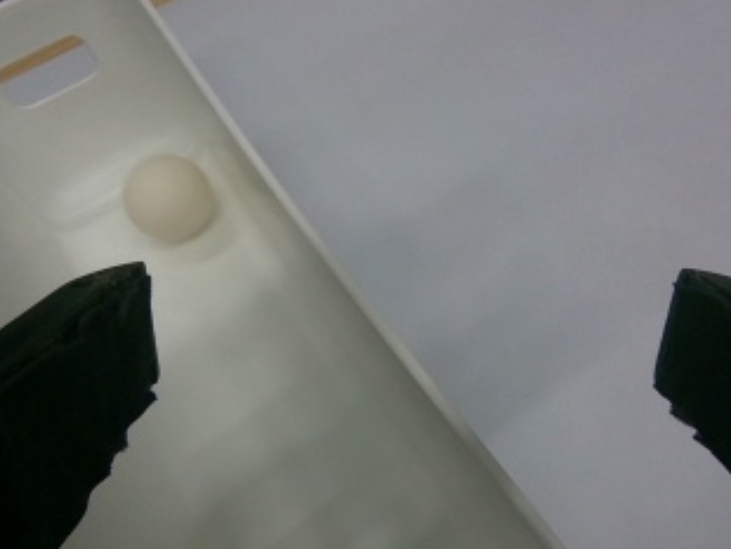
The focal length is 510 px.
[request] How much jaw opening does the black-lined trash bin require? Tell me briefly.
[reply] I can't answer that: there isn't a black-lined trash bin in the photo.
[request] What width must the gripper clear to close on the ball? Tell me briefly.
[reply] I'd put it at 4.2 centimetres.
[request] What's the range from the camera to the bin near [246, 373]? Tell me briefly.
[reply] Estimated at 22.6 centimetres.
